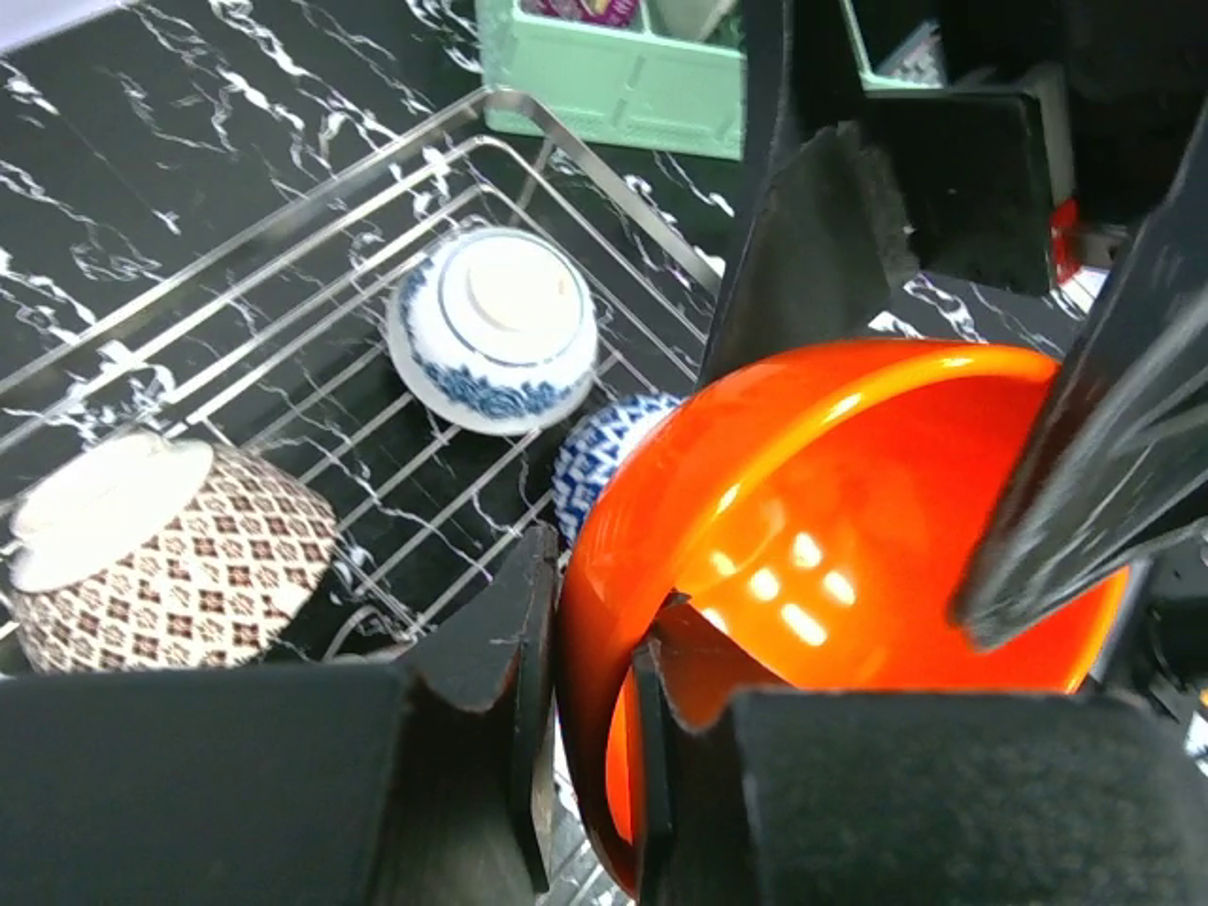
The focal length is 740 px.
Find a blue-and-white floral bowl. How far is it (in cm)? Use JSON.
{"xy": [493, 338], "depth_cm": 35.8}
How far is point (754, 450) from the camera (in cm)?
9.3
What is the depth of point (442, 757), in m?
0.04
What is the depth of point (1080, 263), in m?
0.17
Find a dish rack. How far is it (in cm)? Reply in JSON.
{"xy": [253, 350], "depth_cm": 39.6}
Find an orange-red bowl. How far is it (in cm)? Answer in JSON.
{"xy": [816, 495], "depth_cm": 16.2}
